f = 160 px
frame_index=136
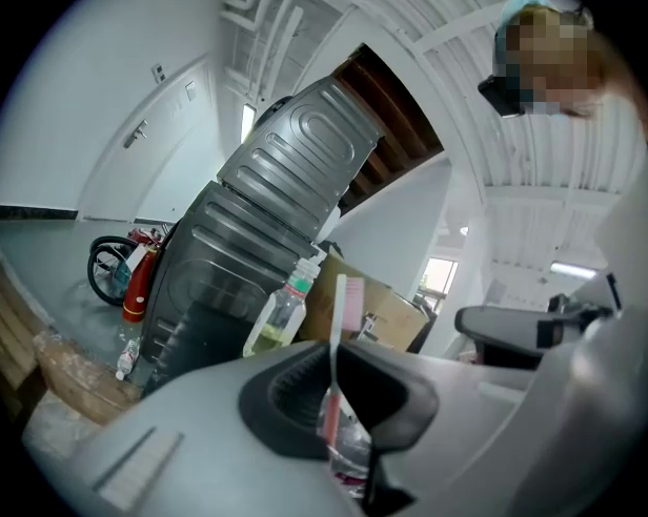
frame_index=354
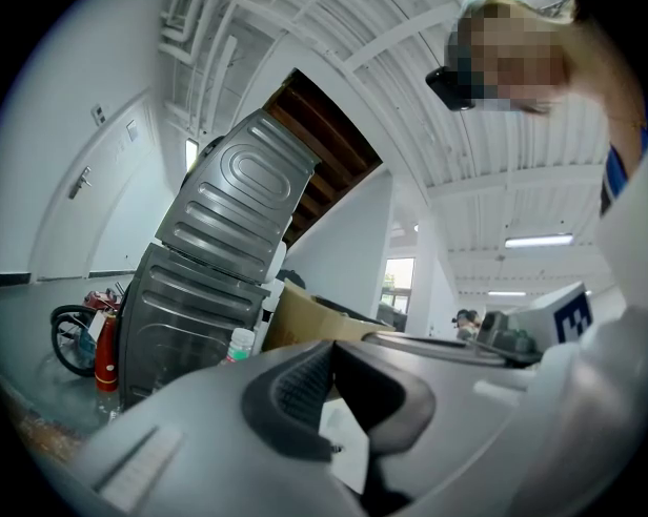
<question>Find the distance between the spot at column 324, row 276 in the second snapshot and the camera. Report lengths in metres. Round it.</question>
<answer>1.7 m</answer>
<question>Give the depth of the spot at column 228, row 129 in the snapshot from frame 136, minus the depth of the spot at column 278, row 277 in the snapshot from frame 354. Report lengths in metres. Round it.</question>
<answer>1.0 m</answer>
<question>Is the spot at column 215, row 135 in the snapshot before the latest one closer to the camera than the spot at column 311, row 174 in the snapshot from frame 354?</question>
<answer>no</answer>
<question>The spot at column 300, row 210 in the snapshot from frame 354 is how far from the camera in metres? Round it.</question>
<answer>2.0 m</answer>
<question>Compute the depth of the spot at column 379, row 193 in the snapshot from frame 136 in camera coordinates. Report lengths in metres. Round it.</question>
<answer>1.8 m</answer>
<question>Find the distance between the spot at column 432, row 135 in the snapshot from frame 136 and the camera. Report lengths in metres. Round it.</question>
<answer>1.2 m</answer>
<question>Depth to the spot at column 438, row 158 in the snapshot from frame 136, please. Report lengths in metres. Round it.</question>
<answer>1.3 m</answer>
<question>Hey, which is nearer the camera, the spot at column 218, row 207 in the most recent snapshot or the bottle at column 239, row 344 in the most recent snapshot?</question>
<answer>the bottle at column 239, row 344 in the most recent snapshot</answer>
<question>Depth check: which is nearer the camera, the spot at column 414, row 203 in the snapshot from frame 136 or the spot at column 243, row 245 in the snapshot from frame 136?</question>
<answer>the spot at column 243, row 245 in the snapshot from frame 136</answer>
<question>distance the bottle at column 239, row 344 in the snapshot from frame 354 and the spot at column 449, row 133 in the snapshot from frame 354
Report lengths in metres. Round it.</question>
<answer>2.1 m</answer>
